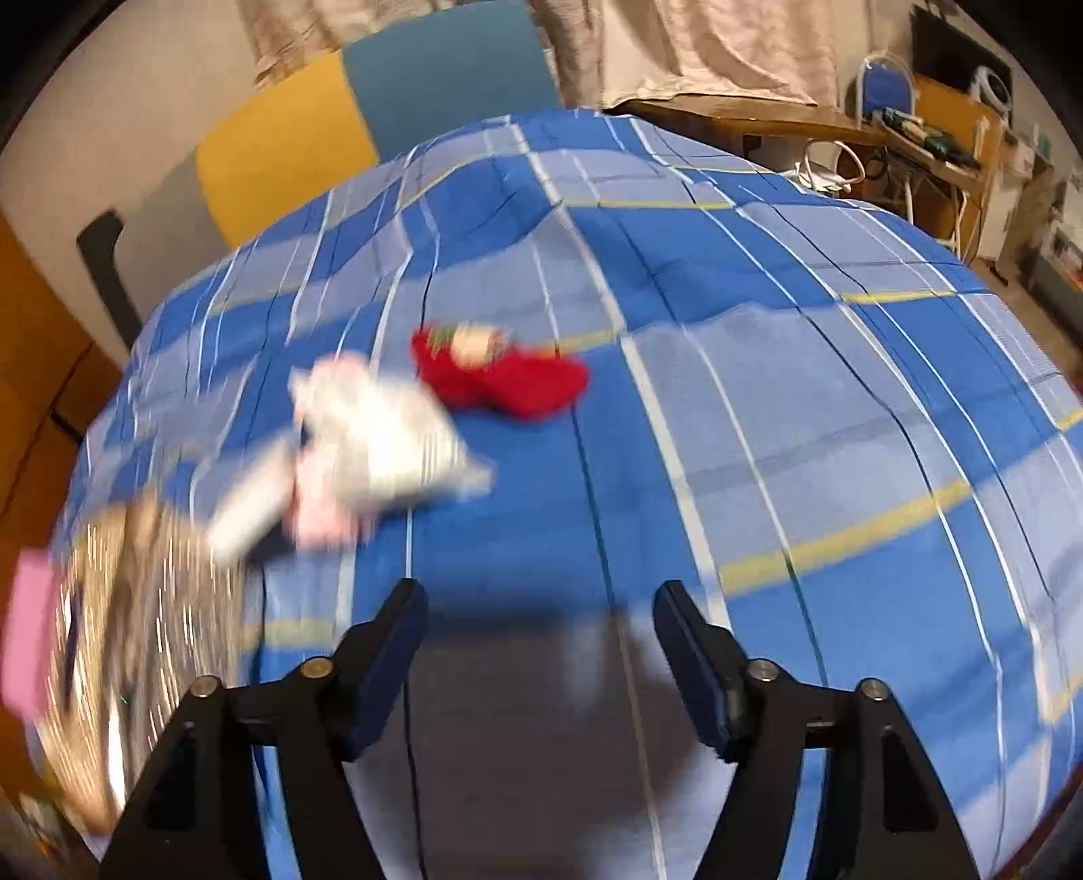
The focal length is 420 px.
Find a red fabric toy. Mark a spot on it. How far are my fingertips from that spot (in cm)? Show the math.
Where the fingertips would meet: pixel (541, 588), depth ≈ 12.9 cm
Red fabric toy: pixel (505, 383), depth ≈ 20.6 cm
Forward = object depth − fingertip depth = 20.6 − 12.9 = 7.7 cm
Right of the fingertips ≈ -1.7 cm
Down from the fingertips ≈ -8.2 cm
Straight-line distance = √(forward² + right² + down²) = √(7.7² + (-1.7)² + (-8.2)²) = 11.4 cm
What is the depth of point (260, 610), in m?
0.193
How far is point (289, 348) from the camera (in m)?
0.338
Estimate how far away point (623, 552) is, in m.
0.173
